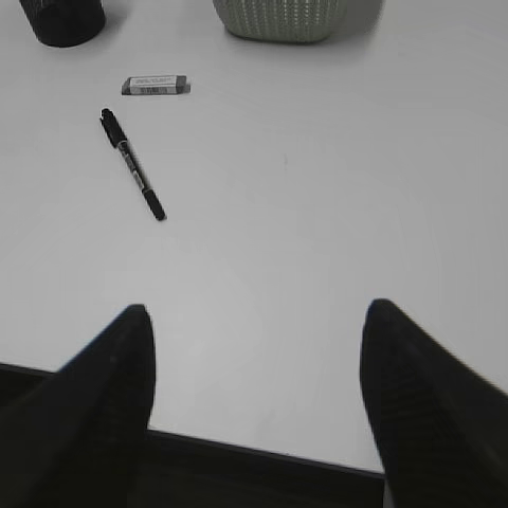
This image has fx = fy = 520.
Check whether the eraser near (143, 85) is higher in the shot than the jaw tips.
yes

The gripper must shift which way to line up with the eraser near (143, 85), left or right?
left

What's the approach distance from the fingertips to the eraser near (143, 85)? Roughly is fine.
~420 millimeters

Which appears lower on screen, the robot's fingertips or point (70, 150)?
the robot's fingertips

